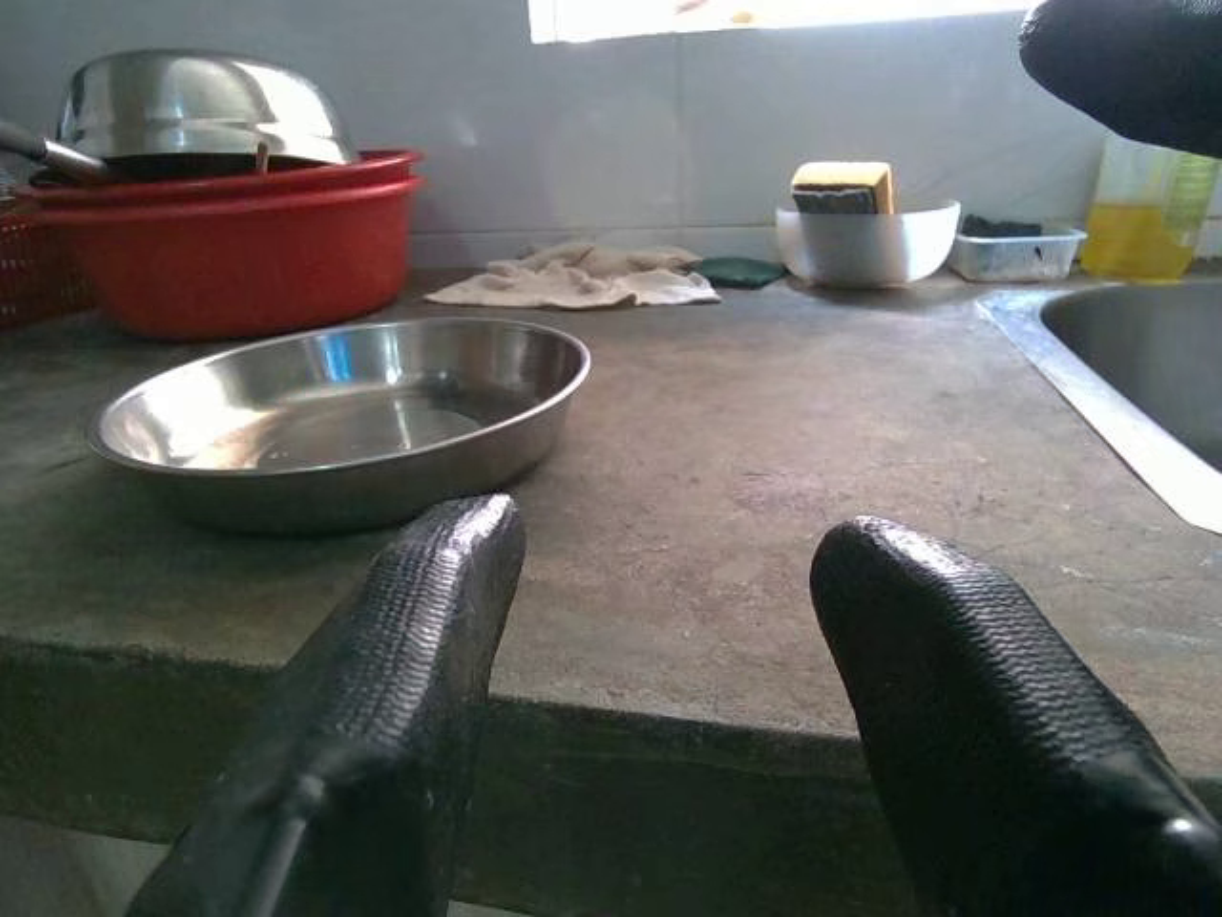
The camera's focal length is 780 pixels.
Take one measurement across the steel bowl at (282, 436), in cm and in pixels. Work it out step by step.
True size ≈ 14.9 cm
Edges: (108, 458), (570, 400)
Apparent size = √((570 - 108)² + (458 - 400)²) = 466 px
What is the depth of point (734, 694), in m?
0.175
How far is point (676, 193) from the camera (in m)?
0.685
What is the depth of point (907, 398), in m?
0.355
